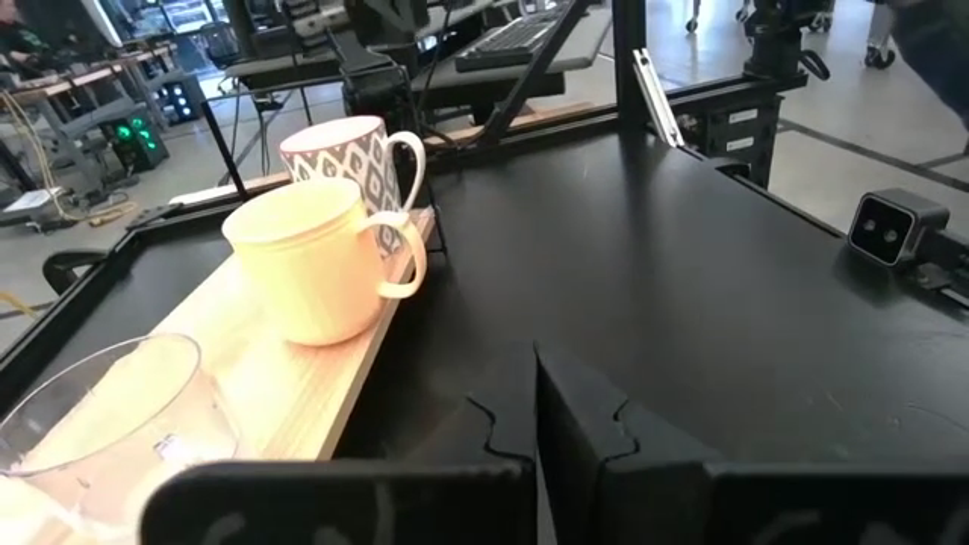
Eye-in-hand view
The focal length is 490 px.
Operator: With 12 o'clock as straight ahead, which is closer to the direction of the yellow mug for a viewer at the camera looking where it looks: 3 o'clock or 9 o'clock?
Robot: 9 o'clock
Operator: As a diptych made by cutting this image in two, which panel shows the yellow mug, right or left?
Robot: Left
